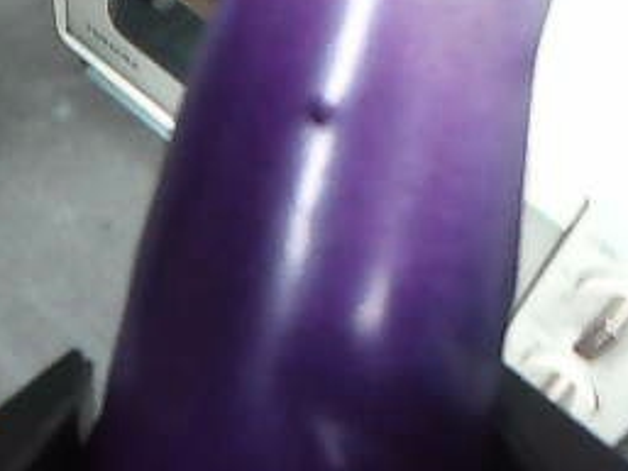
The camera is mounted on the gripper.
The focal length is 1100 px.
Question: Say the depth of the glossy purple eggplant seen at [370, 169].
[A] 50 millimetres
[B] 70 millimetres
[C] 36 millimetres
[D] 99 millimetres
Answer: D

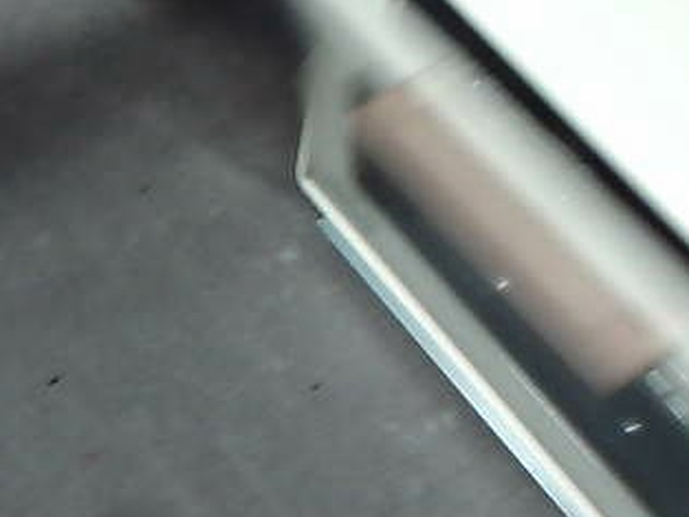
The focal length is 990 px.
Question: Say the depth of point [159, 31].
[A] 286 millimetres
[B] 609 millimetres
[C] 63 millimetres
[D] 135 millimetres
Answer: B

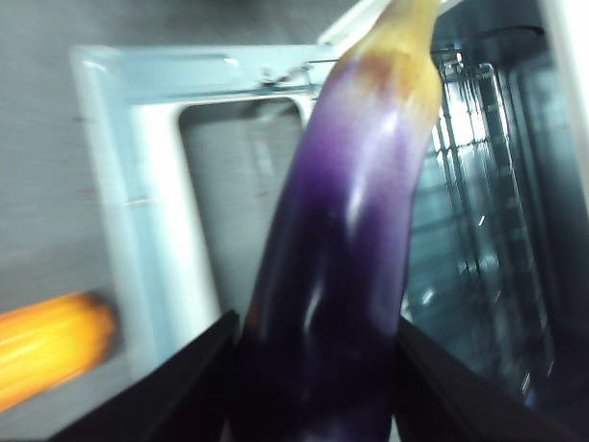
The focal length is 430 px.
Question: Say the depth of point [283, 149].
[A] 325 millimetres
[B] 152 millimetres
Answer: A

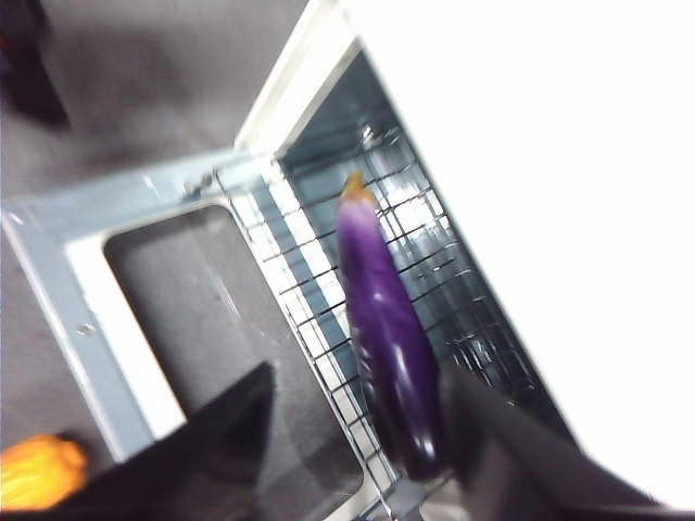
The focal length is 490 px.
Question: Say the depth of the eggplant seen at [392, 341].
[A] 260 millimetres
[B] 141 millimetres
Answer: A

